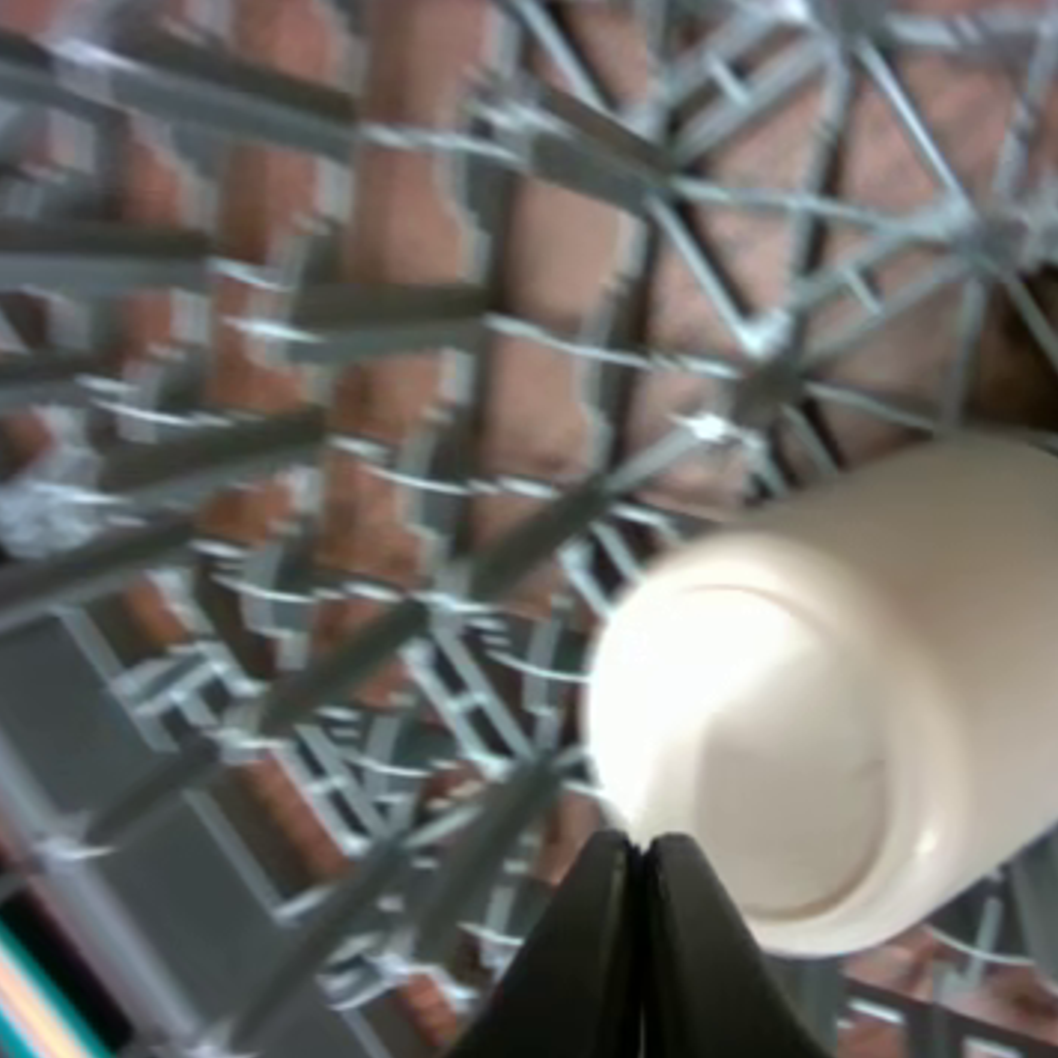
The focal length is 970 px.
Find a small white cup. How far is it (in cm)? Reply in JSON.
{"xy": [889, 657], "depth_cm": 11.5}
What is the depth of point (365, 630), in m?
0.213
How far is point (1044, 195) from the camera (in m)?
0.192
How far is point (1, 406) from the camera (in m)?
0.240
